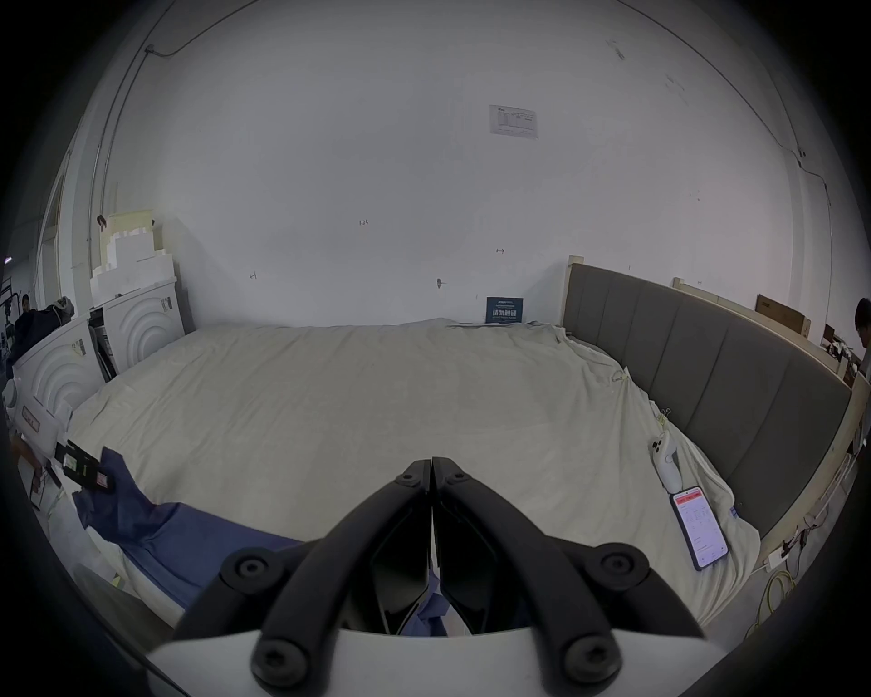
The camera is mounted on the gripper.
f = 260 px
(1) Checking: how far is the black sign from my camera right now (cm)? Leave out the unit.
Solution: 118.6
